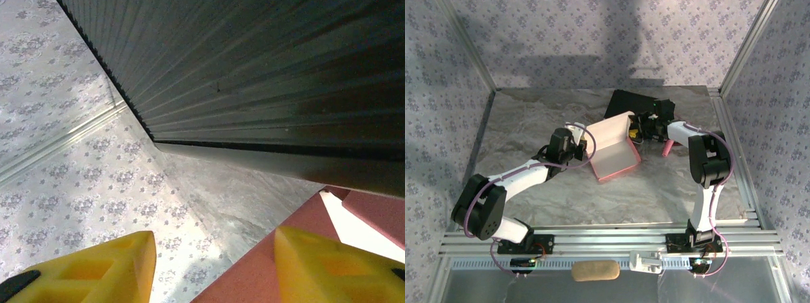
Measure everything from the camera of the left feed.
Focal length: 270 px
Say whether the ribbed black case at pixel column 278, row 60 is less than 1 inch from the pincer tips.
(A) No
(B) Yes
-> A
